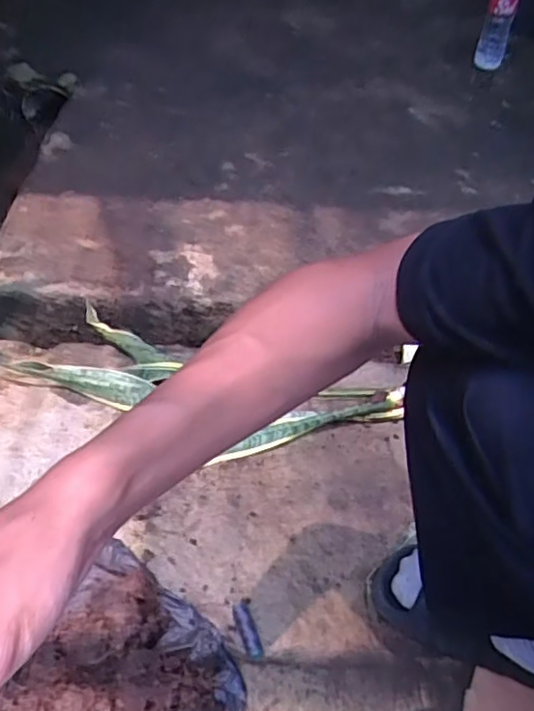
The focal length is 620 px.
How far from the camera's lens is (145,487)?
270 mm

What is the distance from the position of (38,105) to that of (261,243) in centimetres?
99.7

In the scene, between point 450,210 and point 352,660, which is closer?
point 352,660

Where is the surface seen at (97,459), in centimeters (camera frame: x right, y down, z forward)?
(-6.9, 4.2, 25.2)

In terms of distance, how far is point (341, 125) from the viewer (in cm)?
128.6

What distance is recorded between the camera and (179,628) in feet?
2.17

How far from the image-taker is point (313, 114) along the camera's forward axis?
4.250 ft

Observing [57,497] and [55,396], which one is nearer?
[57,497]

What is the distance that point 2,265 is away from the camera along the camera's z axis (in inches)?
43.73

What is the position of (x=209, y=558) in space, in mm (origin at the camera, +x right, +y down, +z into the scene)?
(-68, 241, 724)

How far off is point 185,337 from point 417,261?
0.79 m

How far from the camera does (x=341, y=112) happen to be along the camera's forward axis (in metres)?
1.29

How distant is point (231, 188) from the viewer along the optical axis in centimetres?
127.0

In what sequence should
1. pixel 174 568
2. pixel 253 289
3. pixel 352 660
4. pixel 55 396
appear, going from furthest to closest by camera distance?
1. pixel 253 289
2. pixel 55 396
3. pixel 174 568
4. pixel 352 660

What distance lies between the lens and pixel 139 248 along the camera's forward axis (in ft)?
3.67

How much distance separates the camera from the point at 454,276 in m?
0.32

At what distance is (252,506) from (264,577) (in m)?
0.09

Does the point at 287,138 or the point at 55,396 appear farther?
the point at 287,138

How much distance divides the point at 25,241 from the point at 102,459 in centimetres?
101.5

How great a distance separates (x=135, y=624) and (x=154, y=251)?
0.68m

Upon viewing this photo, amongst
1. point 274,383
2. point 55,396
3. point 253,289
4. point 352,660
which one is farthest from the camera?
point 253,289

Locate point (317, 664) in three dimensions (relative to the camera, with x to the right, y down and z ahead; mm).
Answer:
(54, 329, 640)

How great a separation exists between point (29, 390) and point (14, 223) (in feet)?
1.39
